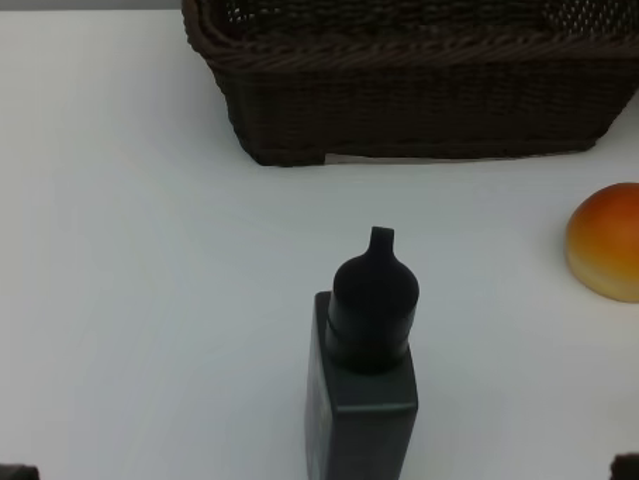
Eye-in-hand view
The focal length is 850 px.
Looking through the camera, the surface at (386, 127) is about 51.3 cm away.
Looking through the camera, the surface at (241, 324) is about 45.3 cm away.
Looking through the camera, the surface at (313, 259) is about 48.8 cm away.
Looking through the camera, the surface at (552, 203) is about 53.2 cm away.
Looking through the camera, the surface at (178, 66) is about 59.8 cm away.
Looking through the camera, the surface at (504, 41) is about 47.1 cm away.
